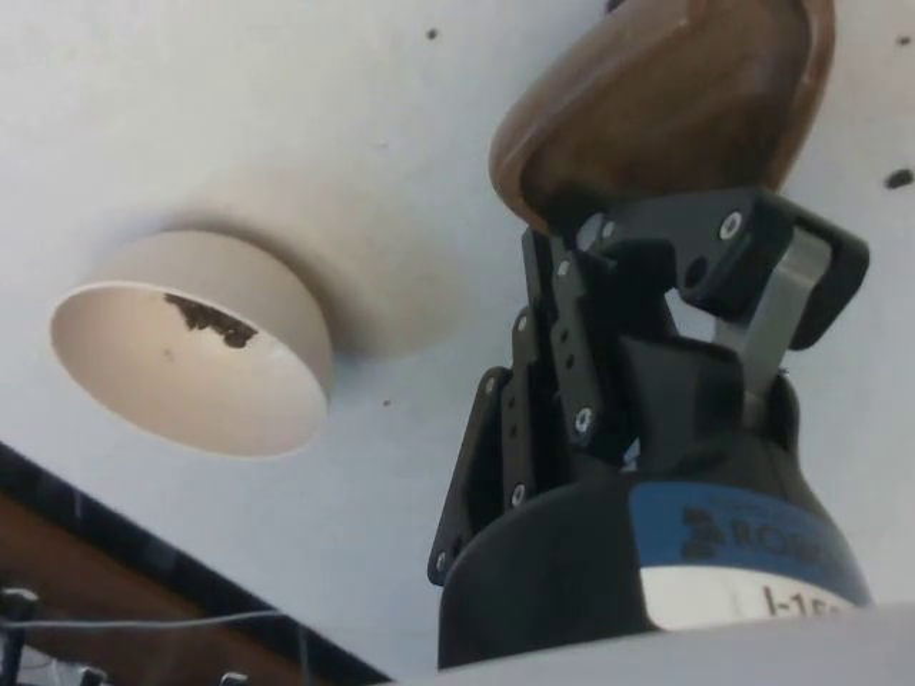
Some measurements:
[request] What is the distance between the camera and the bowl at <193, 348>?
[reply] That's 0.418 m.
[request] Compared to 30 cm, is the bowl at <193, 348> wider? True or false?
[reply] false
